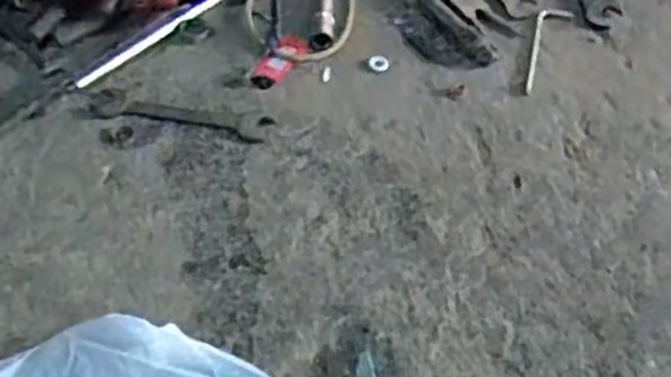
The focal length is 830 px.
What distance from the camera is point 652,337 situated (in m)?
0.621

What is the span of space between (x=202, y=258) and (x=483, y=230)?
227 millimetres

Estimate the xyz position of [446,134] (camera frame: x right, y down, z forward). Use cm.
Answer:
(9.8, -4.8, 73.0)

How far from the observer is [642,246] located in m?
0.672

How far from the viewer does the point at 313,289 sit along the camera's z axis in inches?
24.93

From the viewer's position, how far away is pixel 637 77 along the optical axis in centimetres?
77.7

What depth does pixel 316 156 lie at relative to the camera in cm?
70.7

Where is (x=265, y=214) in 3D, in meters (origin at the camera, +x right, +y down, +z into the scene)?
(-0.056, 0.021, 0.669)

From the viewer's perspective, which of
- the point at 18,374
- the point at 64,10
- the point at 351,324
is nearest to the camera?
the point at 18,374

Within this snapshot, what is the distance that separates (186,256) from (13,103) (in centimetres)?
22.1

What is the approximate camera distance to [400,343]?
610 millimetres

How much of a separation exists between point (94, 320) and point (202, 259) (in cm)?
9.6

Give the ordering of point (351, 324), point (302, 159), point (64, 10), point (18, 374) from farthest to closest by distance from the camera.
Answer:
point (64, 10) > point (302, 159) > point (351, 324) > point (18, 374)

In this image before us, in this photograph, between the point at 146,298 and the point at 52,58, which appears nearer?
the point at 146,298

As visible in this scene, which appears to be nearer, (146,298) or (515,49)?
(146,298)

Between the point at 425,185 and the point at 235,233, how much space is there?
165 millimetres

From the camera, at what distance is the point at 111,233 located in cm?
65.7

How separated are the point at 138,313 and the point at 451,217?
259mm

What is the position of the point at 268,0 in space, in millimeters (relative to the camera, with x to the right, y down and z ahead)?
(-65, -182, 804)

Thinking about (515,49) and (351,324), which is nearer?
(351,324)

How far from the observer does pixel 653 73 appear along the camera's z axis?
2.572ft

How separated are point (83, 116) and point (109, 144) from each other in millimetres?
40

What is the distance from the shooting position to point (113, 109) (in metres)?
0.728
